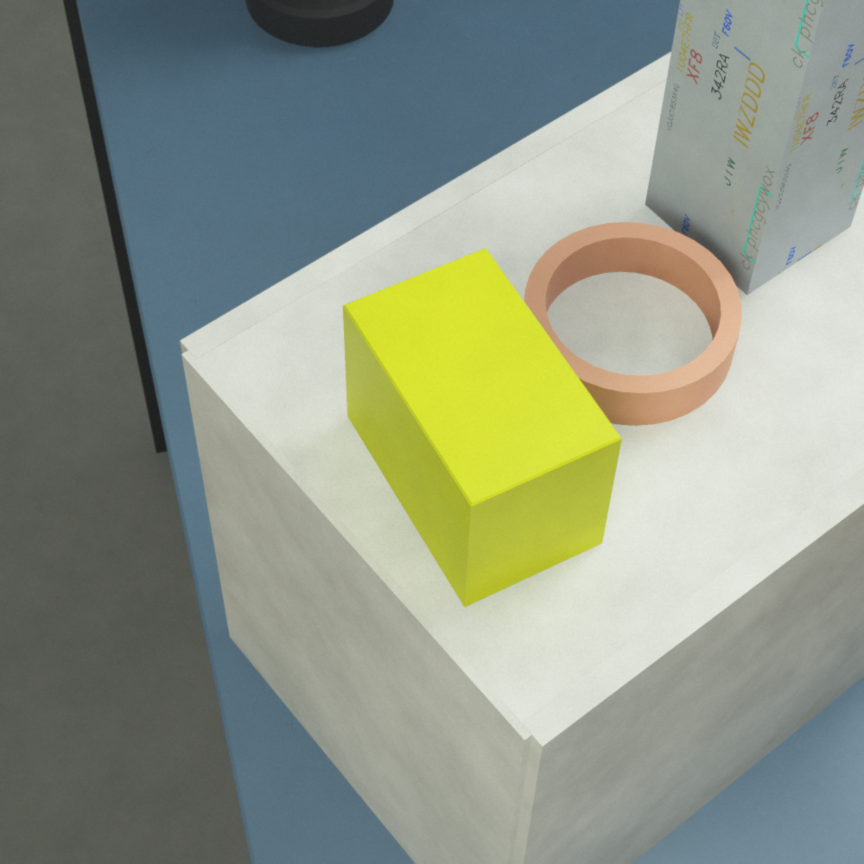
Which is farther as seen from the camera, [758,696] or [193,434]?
[193,434]

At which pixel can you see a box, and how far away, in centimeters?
(478, 425), 65.7 centimeters

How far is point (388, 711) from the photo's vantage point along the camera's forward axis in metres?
0.81

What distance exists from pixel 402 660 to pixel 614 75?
627mm

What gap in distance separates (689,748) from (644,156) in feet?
0.93

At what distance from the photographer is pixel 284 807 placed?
0.93 metres

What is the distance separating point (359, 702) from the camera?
83.7cm

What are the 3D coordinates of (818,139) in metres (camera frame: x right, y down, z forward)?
(0.161, -0.121, 0.729)

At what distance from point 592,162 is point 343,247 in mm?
129

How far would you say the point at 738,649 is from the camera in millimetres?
761

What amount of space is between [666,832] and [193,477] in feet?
1.14

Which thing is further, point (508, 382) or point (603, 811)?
point (603, 811)

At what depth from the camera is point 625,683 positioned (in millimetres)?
684

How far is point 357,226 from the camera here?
1.16 meters

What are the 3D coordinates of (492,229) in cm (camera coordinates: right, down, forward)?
(2.8, -9.4, 81.4)

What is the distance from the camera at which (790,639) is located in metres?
0.81

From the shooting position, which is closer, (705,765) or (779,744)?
(705,765)

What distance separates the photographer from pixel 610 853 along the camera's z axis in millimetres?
869
